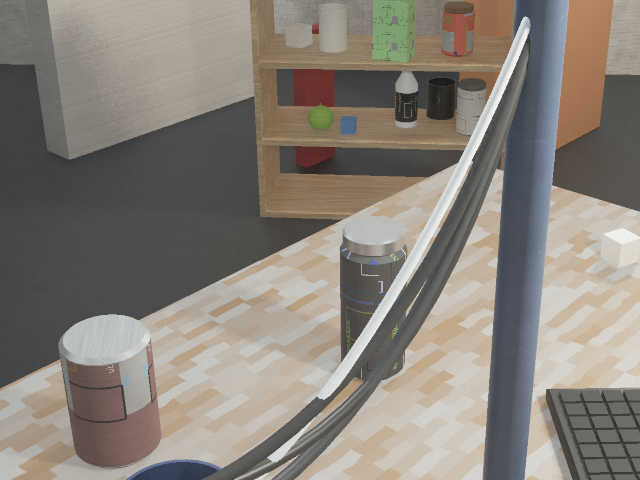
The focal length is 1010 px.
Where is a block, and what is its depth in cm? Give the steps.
Location: (620, 247)
Edges: (618, 267), (622, 228)
Size in the image = sqrt((622 - 618)^2 + (267 - 228)^2) = 39 px
Actual size: about 4.7 cm
Depth = focal length * actual size / size in the image = 1010 * 4.7 / 39 = 121.7 cm
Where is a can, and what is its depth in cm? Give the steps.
Location: (111, 390)
Edges: (100, 316), (124, 466)
Size in the image = sqrt((124 - 100)^2 + (466 - 316)^2) = 152 px
Actual size: about 12.6 cm
Depth = focal length * actual size / size in the image = 1010 * 12.6 / 152 = 83.7 cm
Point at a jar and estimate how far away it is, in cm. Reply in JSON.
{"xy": [369, 280], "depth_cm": 89.8}
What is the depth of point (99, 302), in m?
2.380
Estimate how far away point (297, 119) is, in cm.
281.1
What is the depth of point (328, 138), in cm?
267.7
